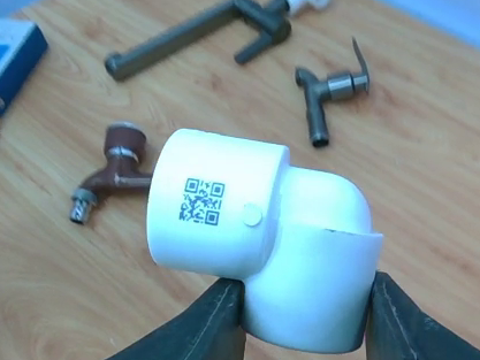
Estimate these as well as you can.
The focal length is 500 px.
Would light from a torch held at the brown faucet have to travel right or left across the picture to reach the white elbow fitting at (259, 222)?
Right
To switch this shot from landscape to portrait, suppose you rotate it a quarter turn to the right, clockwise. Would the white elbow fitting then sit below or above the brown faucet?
Below
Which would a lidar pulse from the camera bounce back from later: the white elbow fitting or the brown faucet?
The brown faucet
